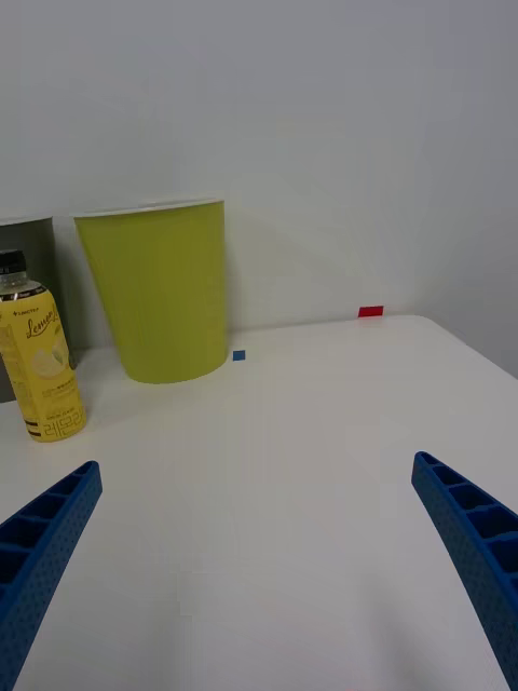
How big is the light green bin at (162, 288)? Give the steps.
Actual span ~ 23.1 cm
Edge pixels: (148, 207), (169, 382)
Span in pixels = sqrt((169 - 148)**2 + (382 - 207)**2) = 176 px
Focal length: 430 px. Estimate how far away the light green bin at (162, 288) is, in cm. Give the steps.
Distance = focal length * actual span / span in pixels = 430 * 23.1 / 176 = 56.4 cm
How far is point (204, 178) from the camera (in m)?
0.64
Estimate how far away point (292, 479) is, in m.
0.38
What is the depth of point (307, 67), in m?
0.58
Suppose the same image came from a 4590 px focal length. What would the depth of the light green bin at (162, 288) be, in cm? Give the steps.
Distance = focal length * actual span / span in pixels = 4590 * 23.1 / 176 = 602.4 cm
